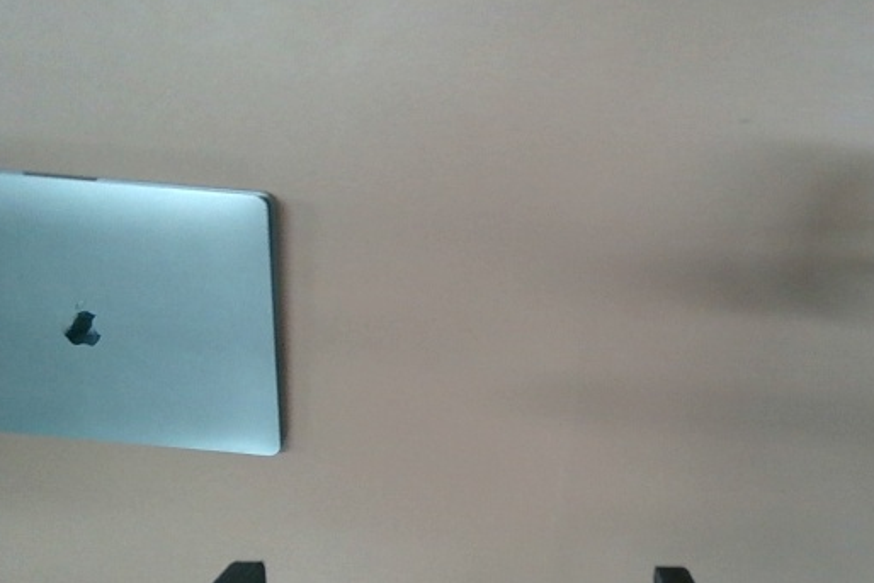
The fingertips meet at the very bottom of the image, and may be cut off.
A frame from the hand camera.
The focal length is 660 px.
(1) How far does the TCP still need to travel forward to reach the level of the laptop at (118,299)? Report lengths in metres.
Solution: Around 0.341 metres
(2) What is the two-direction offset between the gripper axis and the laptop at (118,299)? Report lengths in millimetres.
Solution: 282 millimetres left; 52 millimetres up
